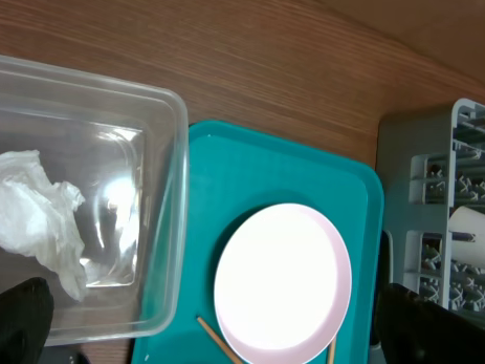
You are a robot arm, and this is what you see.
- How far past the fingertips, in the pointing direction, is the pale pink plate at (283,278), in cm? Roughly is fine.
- It's 24 cm.
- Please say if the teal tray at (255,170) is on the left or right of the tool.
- Right, I think.
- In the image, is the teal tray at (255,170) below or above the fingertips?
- The teal tray at (255,170) appears above the fingertips in the image.
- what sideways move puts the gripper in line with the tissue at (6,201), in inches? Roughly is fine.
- Close to 6 in to the left.
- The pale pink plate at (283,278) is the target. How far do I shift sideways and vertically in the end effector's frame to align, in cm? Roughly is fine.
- Move 8 cm to the right and 22 cm down.
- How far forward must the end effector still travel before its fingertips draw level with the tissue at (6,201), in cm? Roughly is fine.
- Roughly 15 cm ahead of the tips.
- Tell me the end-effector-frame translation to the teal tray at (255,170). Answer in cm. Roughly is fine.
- Measured from the fingertips in the gripper's own frame, the teal tray at (255,170) lies 5 cm to the right, 10 cm down and 30 cm forward.
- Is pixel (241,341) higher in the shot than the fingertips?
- No.
